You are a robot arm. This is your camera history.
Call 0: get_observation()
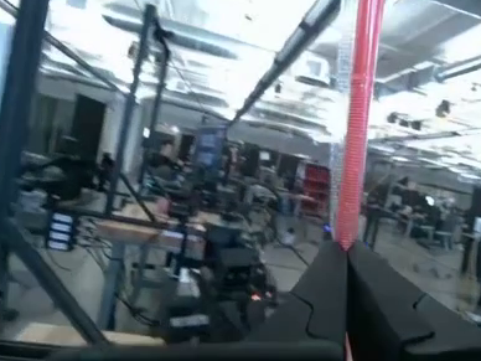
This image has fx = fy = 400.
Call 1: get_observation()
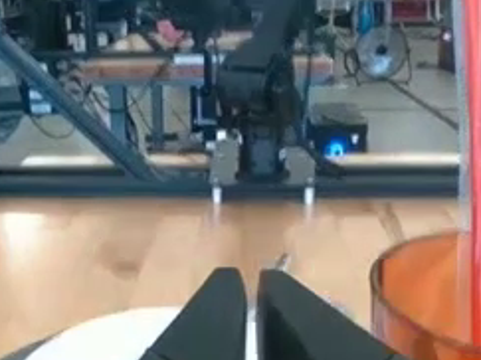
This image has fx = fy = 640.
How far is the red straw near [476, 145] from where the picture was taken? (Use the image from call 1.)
around 0.24 m

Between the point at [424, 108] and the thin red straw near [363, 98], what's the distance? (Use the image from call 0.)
around 4.78 m

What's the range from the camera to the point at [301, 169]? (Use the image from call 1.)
around 0.78 m

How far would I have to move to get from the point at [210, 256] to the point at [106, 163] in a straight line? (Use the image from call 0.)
around 1.97 m

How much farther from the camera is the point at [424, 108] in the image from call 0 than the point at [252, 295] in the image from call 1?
3.81 m

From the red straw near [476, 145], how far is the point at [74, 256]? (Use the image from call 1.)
around 0.45 m

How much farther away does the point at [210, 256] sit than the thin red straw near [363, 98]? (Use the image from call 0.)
around 0.51 m

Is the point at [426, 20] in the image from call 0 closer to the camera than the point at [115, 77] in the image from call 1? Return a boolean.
false

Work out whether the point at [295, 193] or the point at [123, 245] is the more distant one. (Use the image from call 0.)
the point at [295, 193]

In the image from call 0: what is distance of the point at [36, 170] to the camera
around 1.89 m

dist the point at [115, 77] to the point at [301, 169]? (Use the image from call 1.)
around 1.24 m

